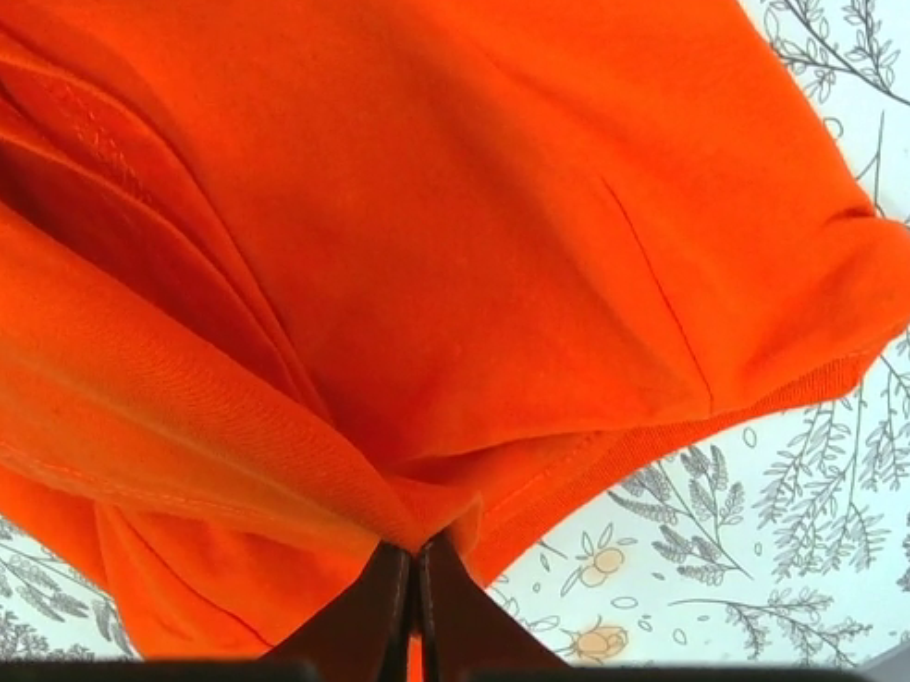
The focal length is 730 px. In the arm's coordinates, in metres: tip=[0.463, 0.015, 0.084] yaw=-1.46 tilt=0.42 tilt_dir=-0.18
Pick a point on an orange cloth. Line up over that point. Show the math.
Orange cloth: at (250, 283)
Going straight down, the gripper lands at: (391, 412)
Gap right in the image ≈ -0.034 m
Gap up in the image ≈ 0.037 m
Image right, in the arm's axes = (cos(yaw), sin(yaw)) = (cos(-1.46), sin(-1.46)) = (0.111, -0.994)
Image up, in the arm's axes = (-sin(yaw), cos(yaw)) = (0.994, 0.111)
Move = gap right × image right + gap up × image up = -0.034 × (0.111, -0.994) + 0.037 × (0.994, 0.111) = (0.033, 0.038) m
New position = tip + move = (0.463, 0.015) + (0.033, 0.038) = (0.496, 0.053) m
Length of the move = √(0.033² + 0.038²) = 0.050 m
Lined up already (within 0.02 m)? 0.050 ≥ 0.02, so no
